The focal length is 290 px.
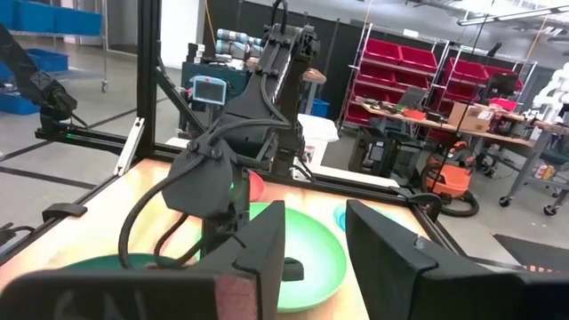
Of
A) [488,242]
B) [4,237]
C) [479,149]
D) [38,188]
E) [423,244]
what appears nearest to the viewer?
[423,244]

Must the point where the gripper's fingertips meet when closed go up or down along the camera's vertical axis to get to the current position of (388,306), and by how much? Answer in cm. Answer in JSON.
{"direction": "down", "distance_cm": 1.7}

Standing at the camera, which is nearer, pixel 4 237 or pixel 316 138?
pixel 4 237

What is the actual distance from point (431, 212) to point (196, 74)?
238.3 cm

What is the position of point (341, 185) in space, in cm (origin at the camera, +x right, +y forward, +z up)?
(15.7, 80.3, -6.3)

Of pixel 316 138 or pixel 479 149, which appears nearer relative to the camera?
pixel 316 138

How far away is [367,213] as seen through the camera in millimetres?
91

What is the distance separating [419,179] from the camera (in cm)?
298.7

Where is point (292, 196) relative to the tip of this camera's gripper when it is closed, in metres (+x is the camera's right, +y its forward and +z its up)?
(0.008, 0.590, -0.062)

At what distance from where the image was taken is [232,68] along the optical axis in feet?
8.554

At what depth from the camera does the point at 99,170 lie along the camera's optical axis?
7.318ft

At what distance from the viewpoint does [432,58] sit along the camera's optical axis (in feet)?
13.525

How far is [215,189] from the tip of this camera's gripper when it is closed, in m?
0.167

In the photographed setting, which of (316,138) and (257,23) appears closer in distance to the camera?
(316,138)

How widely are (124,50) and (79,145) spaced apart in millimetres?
4924

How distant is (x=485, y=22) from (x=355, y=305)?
5.454 m

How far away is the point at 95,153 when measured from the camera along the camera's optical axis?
2.483m

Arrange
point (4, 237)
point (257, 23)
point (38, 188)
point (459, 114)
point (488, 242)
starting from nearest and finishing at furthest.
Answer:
1. point (4, 237)
2. point (38, 188)
3. point (488, 242)
4. point (459, 114)
5. point (257, 23)

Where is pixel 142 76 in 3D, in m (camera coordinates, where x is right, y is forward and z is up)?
(-0.324, 0.650, 0.195)

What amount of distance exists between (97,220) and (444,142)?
3.468 metres

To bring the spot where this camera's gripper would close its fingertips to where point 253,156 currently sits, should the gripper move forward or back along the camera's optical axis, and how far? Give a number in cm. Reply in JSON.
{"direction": "forward", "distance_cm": 19.5}

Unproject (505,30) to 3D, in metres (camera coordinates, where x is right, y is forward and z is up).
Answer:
(3.363, 4.359, 2.022)

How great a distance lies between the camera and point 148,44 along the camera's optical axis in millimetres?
628

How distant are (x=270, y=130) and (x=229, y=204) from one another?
0.315 feet

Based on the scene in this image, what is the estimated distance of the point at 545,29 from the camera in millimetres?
4187

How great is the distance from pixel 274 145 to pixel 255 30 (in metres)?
4.343

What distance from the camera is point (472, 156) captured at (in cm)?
301.3
